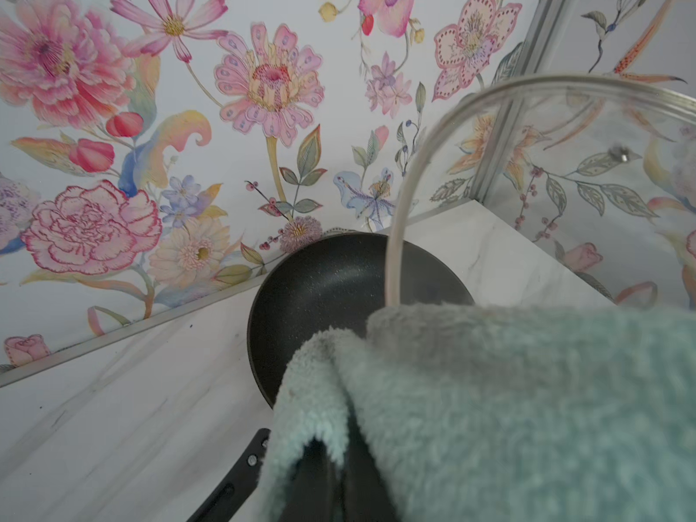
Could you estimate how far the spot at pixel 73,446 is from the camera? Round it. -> 14 in
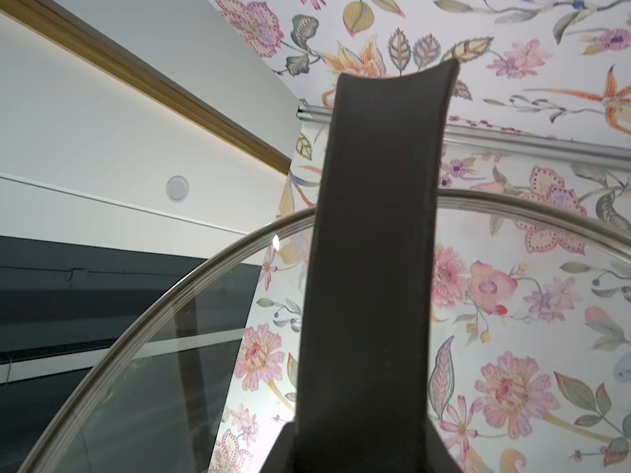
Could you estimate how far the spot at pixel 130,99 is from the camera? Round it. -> 66 in
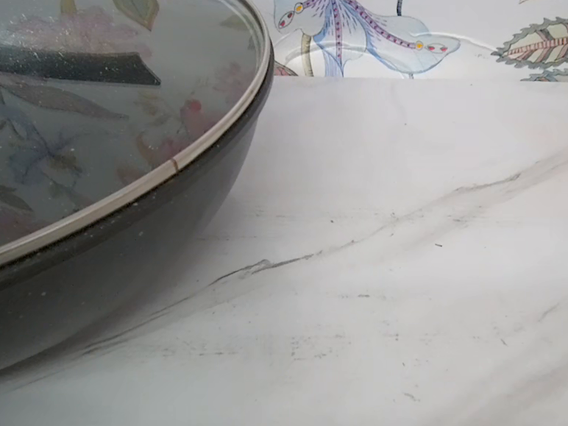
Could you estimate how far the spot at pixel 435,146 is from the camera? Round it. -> 13 in
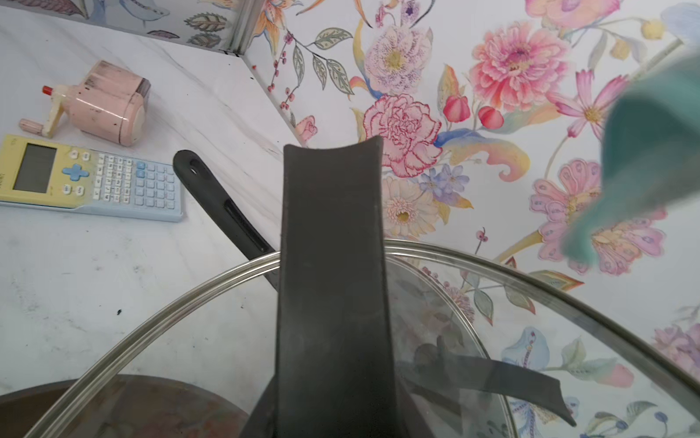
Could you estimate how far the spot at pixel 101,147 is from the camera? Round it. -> 14 in
